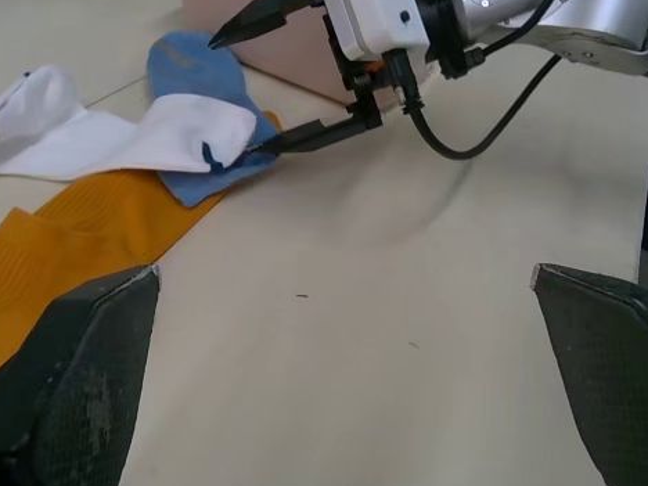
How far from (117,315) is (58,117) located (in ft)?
1.143

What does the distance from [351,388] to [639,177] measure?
31.1 centimetres

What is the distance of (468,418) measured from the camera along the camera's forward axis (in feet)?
0.834

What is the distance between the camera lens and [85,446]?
0.065 meters

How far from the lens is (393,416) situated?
0.250 m

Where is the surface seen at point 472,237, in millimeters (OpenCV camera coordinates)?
(94, -4, 350)

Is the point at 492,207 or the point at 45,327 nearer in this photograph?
the point at 45,327

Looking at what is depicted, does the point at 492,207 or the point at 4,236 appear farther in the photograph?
the point at 492,207

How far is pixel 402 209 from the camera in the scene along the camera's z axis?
1.181 ft

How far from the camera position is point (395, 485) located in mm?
228

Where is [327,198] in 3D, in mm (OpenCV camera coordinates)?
(2, -29, 359)

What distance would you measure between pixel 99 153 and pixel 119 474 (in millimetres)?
321

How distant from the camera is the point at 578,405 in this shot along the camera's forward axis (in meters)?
0.090

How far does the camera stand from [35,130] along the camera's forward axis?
353mm

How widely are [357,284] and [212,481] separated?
13.0 centimetres

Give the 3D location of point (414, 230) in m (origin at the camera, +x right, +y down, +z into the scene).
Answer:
(0.056, -0.008, 0.347)

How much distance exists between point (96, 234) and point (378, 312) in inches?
6.06

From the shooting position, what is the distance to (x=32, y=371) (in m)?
0.062

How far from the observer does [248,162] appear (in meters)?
0.347

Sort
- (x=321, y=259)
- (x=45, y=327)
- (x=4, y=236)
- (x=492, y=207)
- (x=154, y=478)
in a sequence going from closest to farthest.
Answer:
(x=45, y=327)
(x=154, y=478)
(x=4, y=236)
(x=321, y=259)
(x=492, y=207)

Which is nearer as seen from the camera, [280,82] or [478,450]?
[478,450]

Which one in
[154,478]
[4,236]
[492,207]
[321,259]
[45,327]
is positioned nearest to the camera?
[45,327]

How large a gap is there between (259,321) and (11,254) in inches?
4.98
